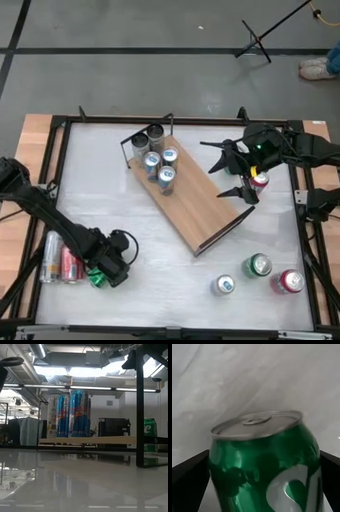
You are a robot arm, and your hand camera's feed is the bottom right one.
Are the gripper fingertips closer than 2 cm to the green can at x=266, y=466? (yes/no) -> No.
